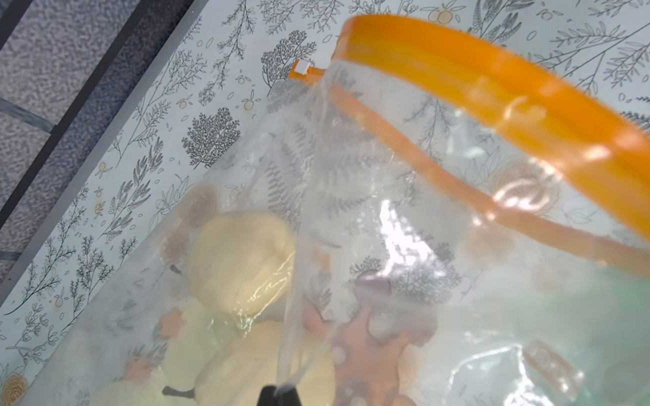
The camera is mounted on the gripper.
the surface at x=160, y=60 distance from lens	348 mm
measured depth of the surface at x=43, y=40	267 mm
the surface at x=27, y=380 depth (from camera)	294 mm
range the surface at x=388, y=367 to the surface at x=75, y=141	378 mm
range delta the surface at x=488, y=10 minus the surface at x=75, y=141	-53 mm
